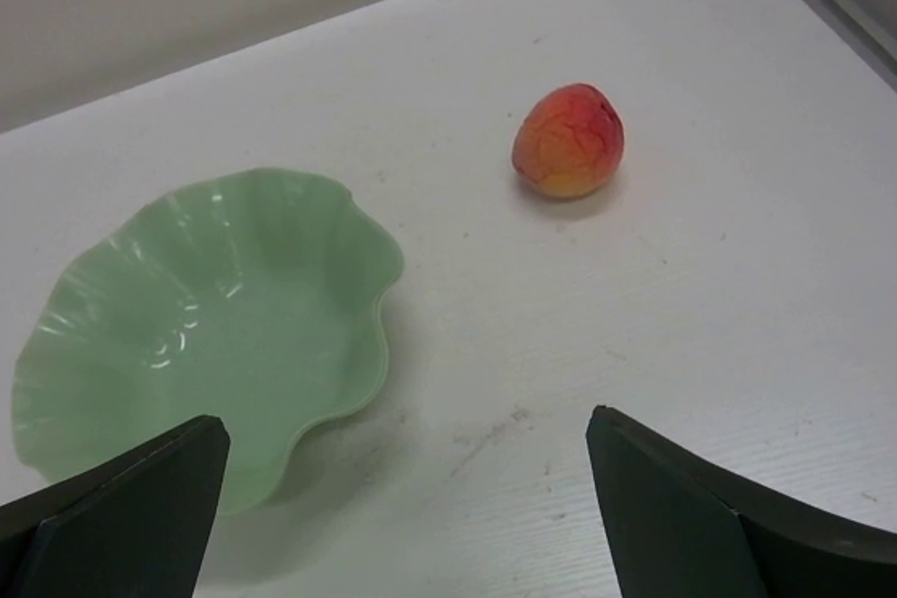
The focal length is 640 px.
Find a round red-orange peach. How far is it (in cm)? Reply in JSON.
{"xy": [569, 146], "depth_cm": 37.0}
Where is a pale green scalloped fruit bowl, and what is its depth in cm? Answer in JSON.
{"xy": [227, 306], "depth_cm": 41.6}
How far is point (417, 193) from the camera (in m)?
0.449
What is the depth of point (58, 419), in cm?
34.9
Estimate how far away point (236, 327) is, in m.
0.408
